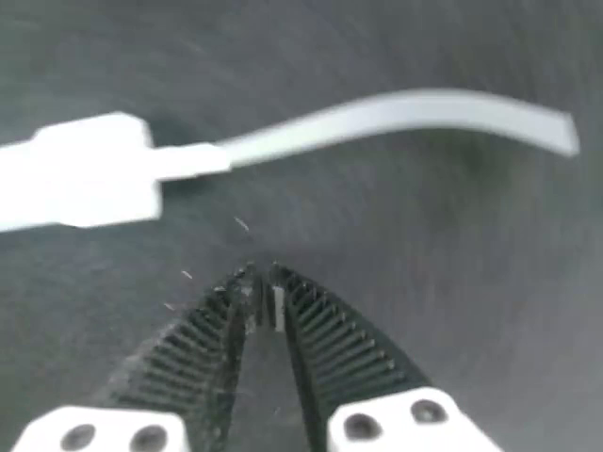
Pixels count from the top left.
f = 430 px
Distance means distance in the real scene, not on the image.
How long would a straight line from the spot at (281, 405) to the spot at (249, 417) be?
0.5 inches
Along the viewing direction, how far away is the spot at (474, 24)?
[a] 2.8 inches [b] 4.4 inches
b
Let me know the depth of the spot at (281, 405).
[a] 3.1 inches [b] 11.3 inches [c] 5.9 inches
c
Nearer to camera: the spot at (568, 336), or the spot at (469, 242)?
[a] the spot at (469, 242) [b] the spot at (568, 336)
a
